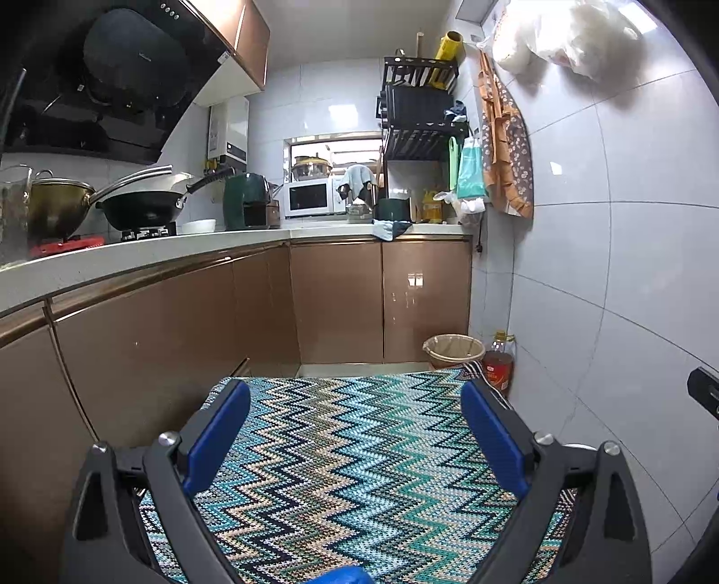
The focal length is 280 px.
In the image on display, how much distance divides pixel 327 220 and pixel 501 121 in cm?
126.2

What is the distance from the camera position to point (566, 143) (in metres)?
0.589

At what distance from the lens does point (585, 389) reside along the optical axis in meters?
0.606

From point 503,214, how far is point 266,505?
4.166 ft

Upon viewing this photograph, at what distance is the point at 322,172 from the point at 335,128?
34.9cm

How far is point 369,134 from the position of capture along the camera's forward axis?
5.550 ft

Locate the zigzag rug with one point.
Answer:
[342, 472]

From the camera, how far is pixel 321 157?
5.802 ft

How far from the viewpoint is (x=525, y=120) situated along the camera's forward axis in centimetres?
77.9

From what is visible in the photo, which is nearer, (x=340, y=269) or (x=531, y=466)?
(x=531, y=466)

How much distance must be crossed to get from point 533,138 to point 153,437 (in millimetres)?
1443

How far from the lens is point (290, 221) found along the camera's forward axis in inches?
71.78

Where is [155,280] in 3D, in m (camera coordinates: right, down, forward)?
(-0.372, -0.042, 0.414)

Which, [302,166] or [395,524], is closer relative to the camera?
[395,524]

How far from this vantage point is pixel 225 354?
0.677 m

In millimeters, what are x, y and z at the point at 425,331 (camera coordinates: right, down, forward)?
(360, 149, 1397)

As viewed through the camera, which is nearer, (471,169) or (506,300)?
(471,169)

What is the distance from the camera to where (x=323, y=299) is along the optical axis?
54.22 inches
